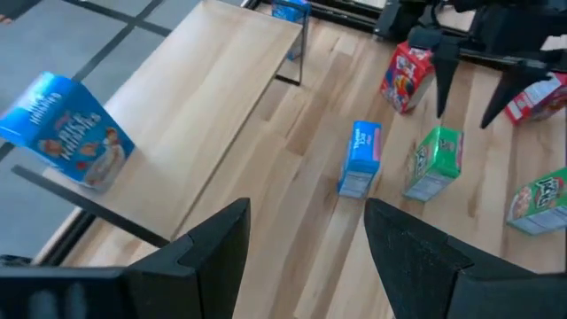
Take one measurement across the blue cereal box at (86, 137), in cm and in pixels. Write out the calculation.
True span: about 12.5 cm
Edges: (20, 97), (125, 161)
Apparent span = sqrt((125 - 20)^2 + (161 - 97)^2) = 123 px
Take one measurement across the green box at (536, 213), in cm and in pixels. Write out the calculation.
True span: about 8.4 cm
Edges: (536, 180), (536, 233)
Apparent span = 233 - 180 = 53 px
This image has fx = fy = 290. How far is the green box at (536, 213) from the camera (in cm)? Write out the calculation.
Depth = focal length * true span / apparent span = 290 * 8.4 / 53 = 46.0 cm
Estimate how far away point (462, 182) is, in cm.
51.2
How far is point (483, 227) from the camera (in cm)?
47.5
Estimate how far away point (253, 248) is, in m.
0.463
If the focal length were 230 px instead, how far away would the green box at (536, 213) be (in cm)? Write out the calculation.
Depth = focal length * true span / apparent span = 230 * 8.4 / 53 = 36.5 cm
